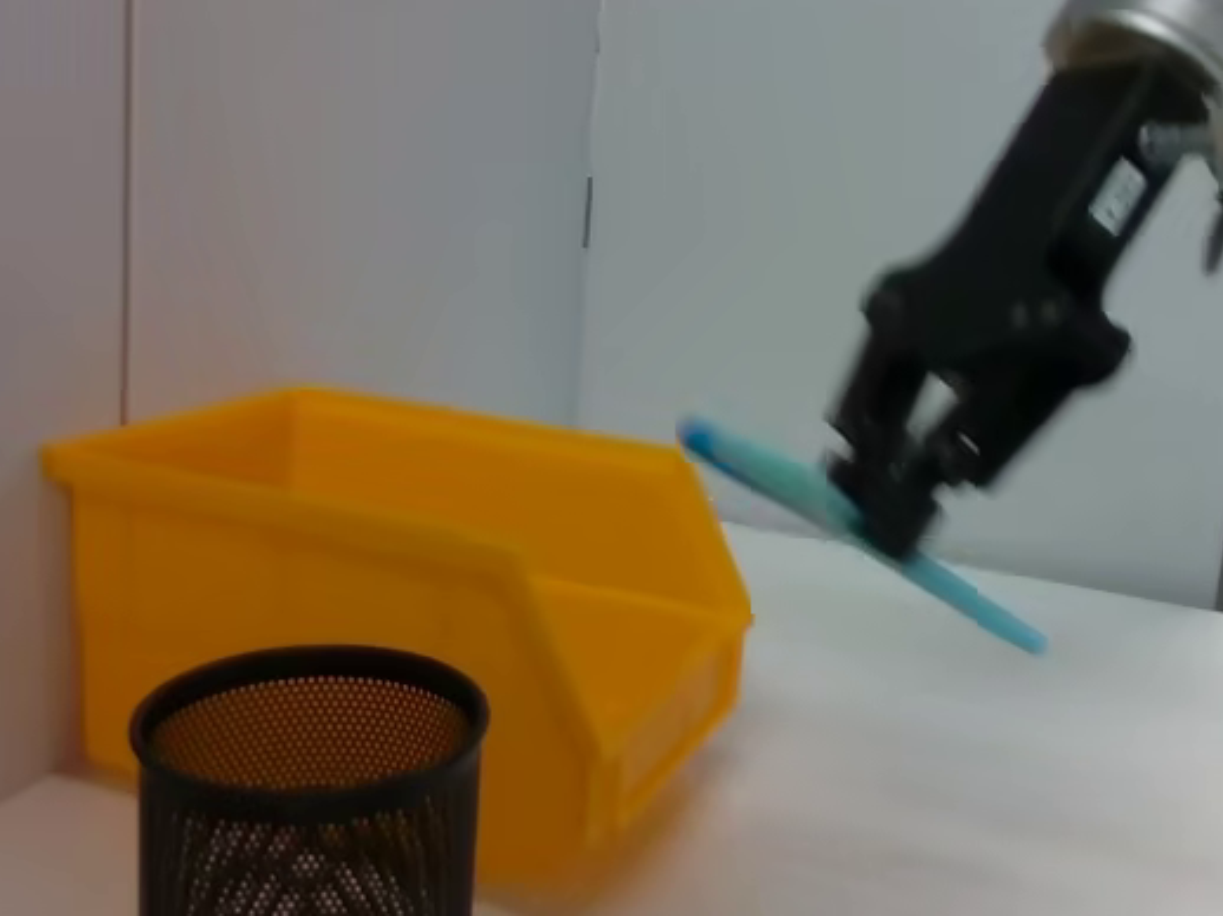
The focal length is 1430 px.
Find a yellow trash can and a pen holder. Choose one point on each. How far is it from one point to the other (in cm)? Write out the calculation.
Yellow trash can: pixel (270, 551), depth ~ 47.0 cm
Pen holder: pixel (282, 822), depth ~ 31.5 cm
Difference across the image ~ 6.5 cm
Depth difference = 47.0 - 31.5 = 15.5 cm
Total distance = sqrt(difference across the image**2 + depth difference**2) = sqrt(6.5**2 + 15.5**2) = 16.8 cm
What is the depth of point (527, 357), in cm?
85.4
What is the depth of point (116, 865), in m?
0.464
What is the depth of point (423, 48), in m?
0.689
